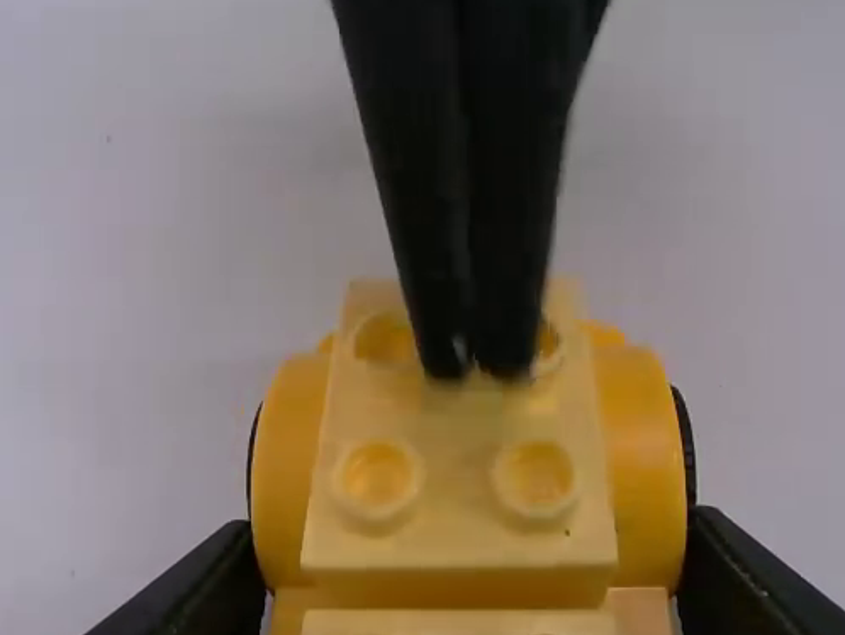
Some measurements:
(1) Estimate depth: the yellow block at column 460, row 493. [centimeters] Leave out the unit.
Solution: 6.6
